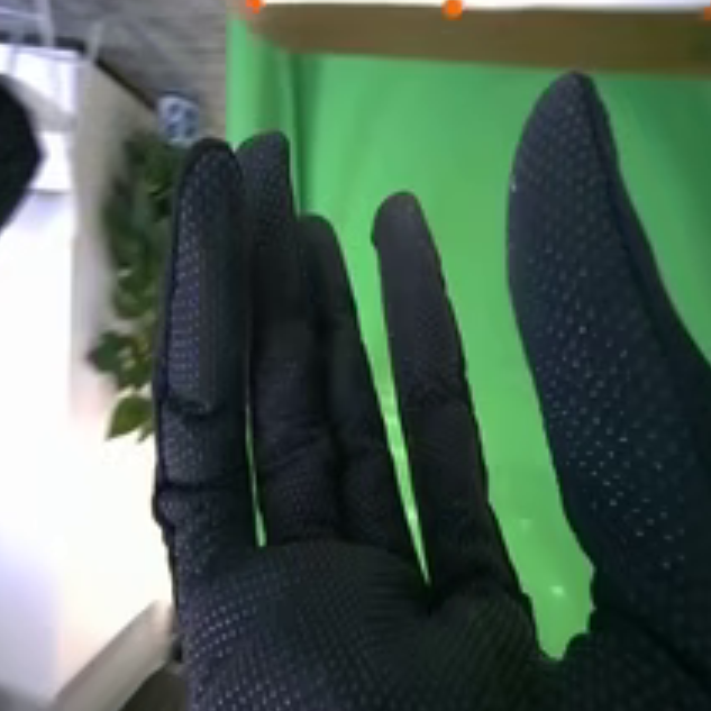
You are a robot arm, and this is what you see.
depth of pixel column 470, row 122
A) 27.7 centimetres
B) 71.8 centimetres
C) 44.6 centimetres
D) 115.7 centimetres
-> D)
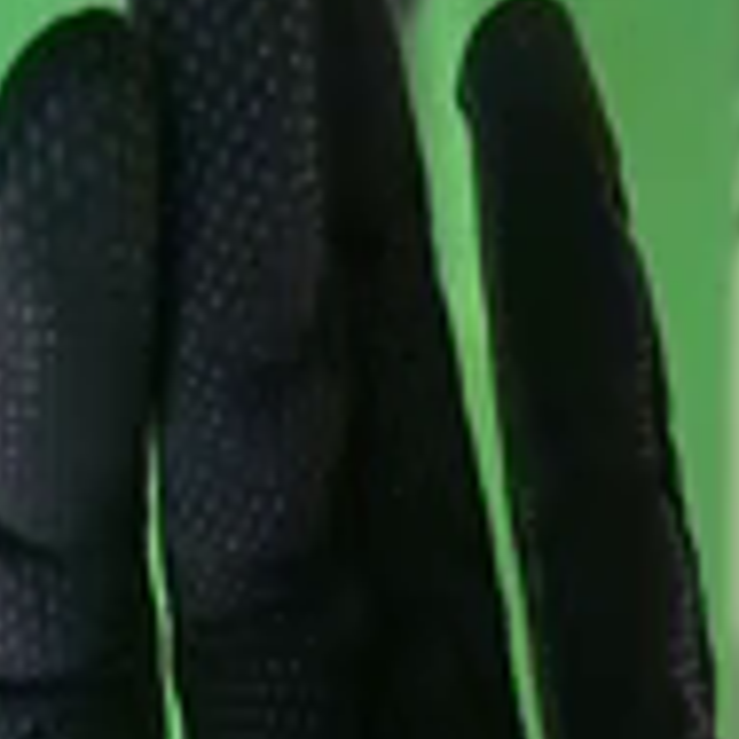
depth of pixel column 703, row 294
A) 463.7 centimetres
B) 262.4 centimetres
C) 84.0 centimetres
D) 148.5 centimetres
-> D)
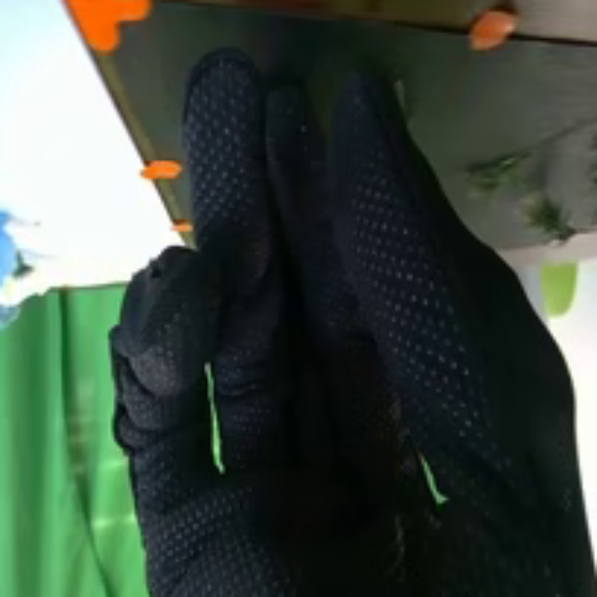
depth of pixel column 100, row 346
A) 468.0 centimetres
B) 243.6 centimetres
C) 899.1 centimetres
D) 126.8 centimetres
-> D)
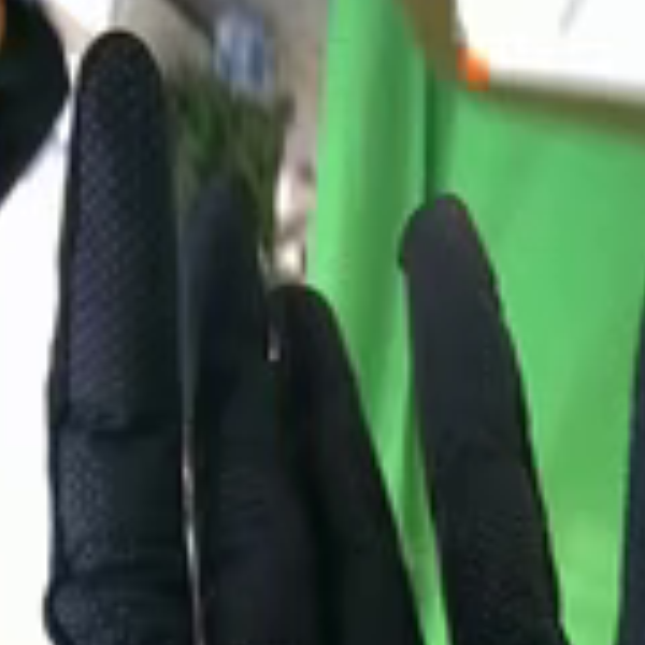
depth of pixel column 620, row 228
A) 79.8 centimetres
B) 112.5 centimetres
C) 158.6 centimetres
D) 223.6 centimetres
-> B)
